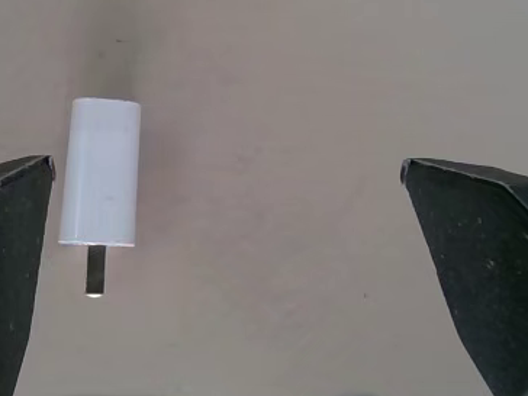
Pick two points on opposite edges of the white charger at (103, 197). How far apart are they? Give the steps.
Real size: about 2.2 cm
Opposite edges: (64, 195), (135, 200)
Apparent size = sqrt((135 - 64)^2 + (200 - 195)^2) = 71 px
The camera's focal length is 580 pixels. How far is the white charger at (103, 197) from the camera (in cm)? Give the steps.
Depth = focal length * real size / apparent size = 580 * 2.2 / 71 = 18.0 cm
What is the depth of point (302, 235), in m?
0.206
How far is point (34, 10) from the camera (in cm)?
21.4
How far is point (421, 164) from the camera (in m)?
0.098
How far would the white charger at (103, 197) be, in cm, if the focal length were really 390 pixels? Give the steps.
Depth = focal length * real size / apparent size = 390 * 2.2 / 71 = 12.1 cm
